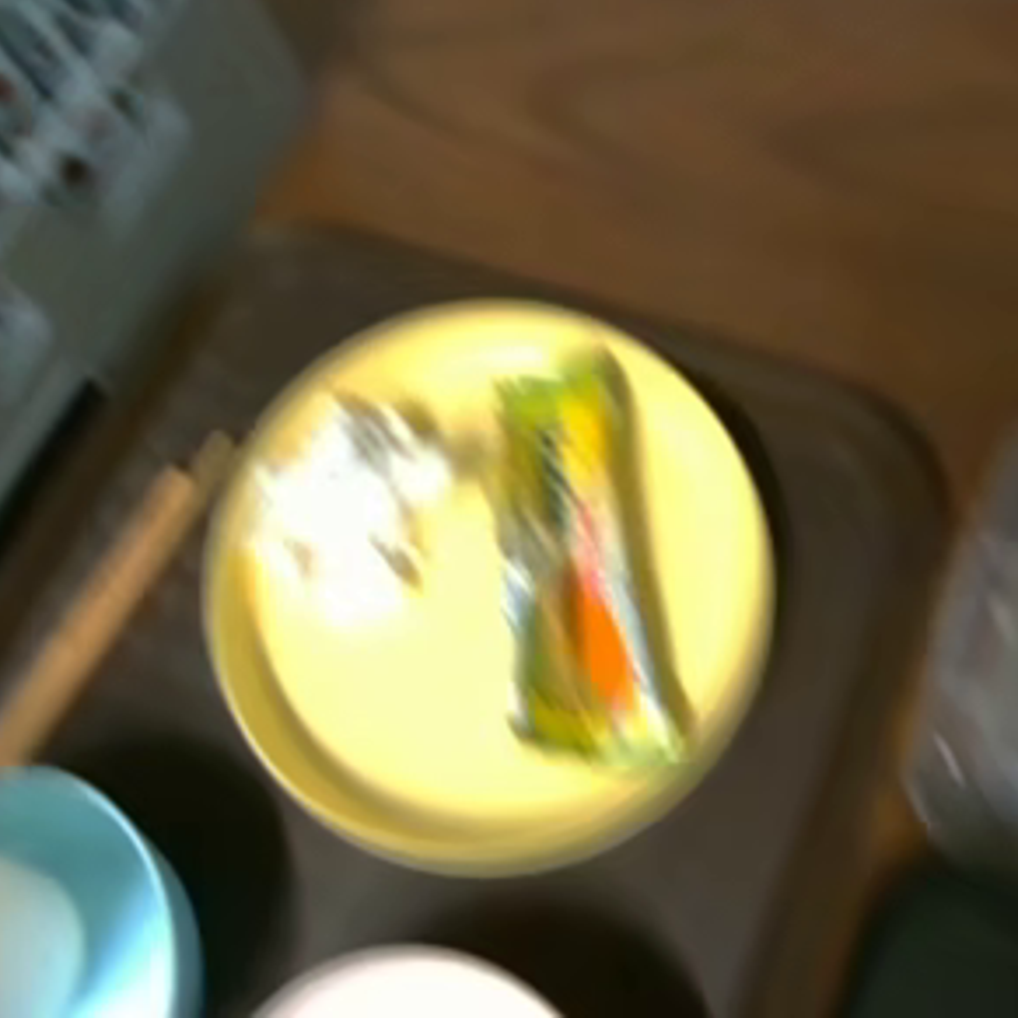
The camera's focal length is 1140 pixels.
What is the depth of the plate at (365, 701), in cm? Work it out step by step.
Real size ≈ 19.0 cm
Edge pixels: (489, 302), (489, 872)
Apparent size = 872 − 302 = 570 px
Distance = focal length × real size ÷ apparent size = 1140 × 19.0 ÷ 570 = 38.0 cm
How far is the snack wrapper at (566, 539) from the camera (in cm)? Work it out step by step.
Real size ≈ 13.2 cm
Edge pixels: (539, 378), (604, 764)
Apparent size = √((604 − 539)² + (764 − 378)²) = 391 px
Distance = focal length × real size ÷ apparent size = 1140 × 13.2 ÷ 391 = 38.5 cm
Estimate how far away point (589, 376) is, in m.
0.396
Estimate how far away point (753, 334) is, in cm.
41.0
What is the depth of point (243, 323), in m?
0.455
